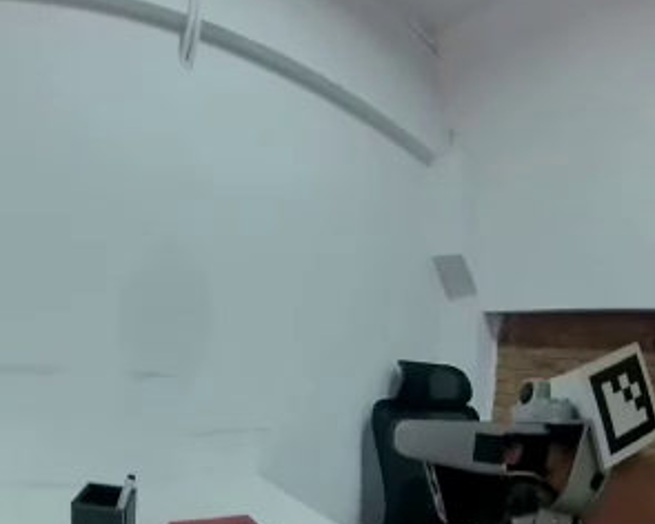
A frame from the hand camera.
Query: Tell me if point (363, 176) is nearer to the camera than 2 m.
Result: yes
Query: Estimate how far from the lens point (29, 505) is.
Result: 0.3 m
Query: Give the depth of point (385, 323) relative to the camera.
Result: 1.3 m
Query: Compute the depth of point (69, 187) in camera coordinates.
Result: 0.6 m
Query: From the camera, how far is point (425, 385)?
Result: 1.3 m
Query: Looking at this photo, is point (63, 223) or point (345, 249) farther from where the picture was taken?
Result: point (345, 249)
